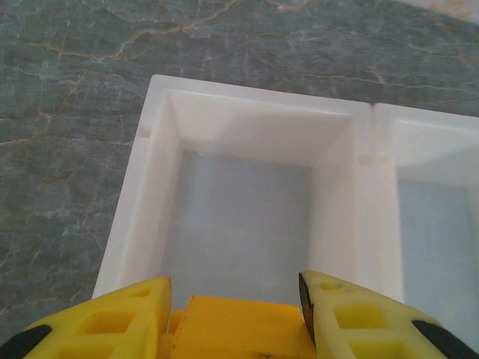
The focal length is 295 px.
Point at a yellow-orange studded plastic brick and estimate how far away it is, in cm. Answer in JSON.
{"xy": [239, 329], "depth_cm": 6.8}
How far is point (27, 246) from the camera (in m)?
0.201
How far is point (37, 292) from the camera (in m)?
0.193
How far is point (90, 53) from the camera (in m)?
0.256
